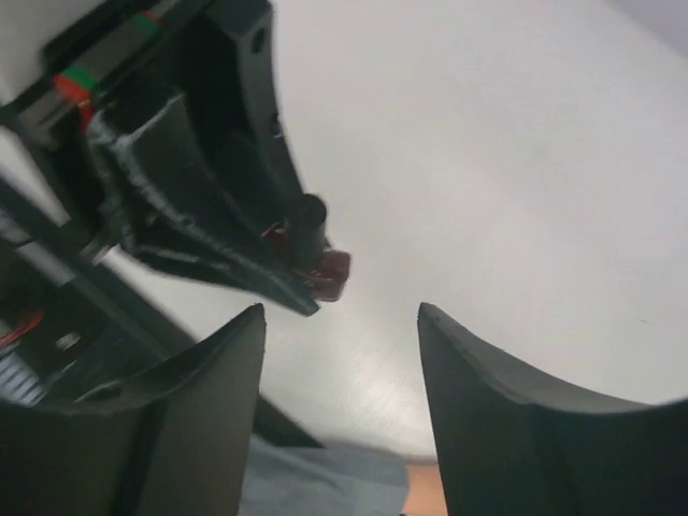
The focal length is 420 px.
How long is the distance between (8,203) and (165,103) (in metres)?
0.496

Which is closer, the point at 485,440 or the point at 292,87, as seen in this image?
the point at 485,440

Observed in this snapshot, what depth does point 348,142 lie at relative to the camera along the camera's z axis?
0.514 meters

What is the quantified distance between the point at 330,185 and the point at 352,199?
0.101 feet

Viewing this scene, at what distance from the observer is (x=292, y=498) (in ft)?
1.270

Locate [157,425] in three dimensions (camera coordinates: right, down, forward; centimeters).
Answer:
(-2.9, 2.5, 6.3)

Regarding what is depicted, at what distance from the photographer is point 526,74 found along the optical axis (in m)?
0.554

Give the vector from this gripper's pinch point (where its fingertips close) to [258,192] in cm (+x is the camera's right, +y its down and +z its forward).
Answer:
(-3.3, -4.6, 1.9)

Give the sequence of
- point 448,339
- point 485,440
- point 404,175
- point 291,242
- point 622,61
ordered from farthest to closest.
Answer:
point 622,61 > point 404,175 > point 291,242 > point 448,339 > point 485,440

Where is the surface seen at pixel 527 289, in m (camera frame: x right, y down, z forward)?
(0.216, 0.031, 0.496)

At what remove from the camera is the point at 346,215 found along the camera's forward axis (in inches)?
19.53

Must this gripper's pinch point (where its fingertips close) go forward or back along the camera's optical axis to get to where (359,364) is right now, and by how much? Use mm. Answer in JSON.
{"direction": "forward", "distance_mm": 315}

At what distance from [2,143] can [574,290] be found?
69.2 centimetres

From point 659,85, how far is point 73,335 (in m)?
0.797

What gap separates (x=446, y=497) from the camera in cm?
10.8

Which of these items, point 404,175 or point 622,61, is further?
point 622,61

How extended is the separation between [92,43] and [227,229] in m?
0.062

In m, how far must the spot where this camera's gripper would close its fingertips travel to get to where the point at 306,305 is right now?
0.037

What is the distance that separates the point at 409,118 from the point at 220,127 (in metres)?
0.423

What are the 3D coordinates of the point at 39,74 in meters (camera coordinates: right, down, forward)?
(-0.071, -0.044, 0.096)

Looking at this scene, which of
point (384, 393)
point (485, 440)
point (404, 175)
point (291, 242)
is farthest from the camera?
point (404, 175)

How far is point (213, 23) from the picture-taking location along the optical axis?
0.372 feet

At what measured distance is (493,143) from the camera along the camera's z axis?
1.738 feet

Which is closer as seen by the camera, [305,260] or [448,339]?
[448,339]

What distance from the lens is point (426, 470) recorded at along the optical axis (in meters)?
0.421

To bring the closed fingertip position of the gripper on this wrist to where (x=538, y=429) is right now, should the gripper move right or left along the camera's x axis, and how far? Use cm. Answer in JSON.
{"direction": "right", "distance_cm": 2.8}

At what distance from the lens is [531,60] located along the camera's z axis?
0.559m
